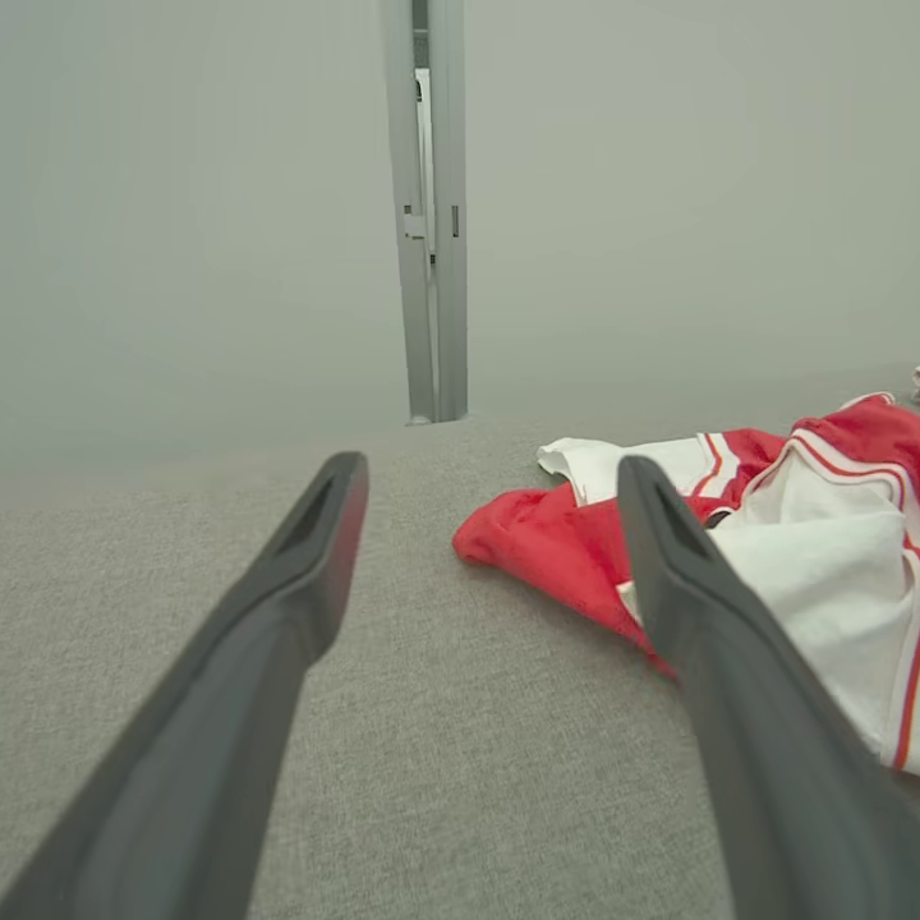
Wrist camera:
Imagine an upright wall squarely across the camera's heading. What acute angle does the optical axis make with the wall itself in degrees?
61
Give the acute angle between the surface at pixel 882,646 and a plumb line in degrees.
36
